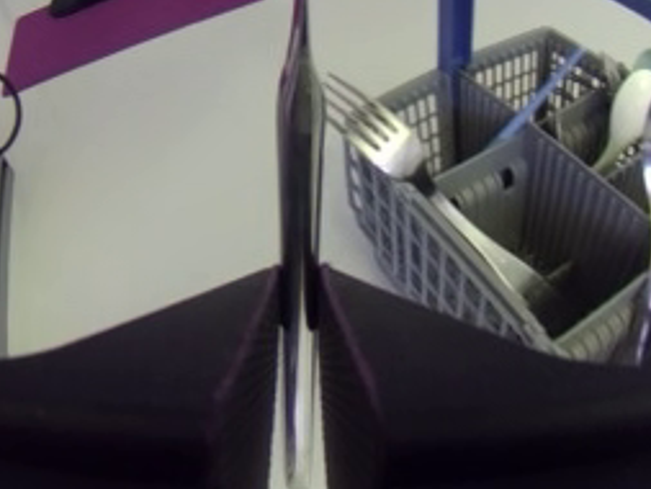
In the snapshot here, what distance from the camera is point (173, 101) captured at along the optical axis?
545 mm

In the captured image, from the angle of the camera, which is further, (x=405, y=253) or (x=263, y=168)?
(x=263, y=168)

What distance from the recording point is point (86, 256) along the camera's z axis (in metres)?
0.43

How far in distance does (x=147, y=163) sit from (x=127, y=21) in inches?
11.87

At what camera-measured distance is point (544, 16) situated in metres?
0.54

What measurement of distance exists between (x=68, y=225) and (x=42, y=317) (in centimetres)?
9.4

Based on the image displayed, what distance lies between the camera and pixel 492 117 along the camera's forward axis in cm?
30.0

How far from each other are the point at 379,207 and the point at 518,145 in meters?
0.08

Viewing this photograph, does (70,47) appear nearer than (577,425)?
No

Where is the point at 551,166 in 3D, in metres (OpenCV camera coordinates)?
(0.111, -0.035, 0.270)

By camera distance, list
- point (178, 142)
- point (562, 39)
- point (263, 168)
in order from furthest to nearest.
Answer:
point (178, 142), point (263, 168), point (562, 39)

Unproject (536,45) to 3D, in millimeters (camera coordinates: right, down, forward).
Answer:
(131, -118, 328)

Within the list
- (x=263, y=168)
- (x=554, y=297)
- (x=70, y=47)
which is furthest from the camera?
(x=70, y=47)

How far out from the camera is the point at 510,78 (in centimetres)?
33.7

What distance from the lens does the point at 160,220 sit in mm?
443

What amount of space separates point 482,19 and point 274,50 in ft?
0.72

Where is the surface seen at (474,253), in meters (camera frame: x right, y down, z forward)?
(0.060, 0.005, 0.234)

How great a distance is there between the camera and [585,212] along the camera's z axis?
10.30 inches

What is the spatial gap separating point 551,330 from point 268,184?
0.25 meters

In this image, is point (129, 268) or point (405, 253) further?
point (129, 268)

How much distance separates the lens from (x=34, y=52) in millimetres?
676

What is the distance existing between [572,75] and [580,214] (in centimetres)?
10.1

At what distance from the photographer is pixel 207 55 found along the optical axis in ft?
1.95
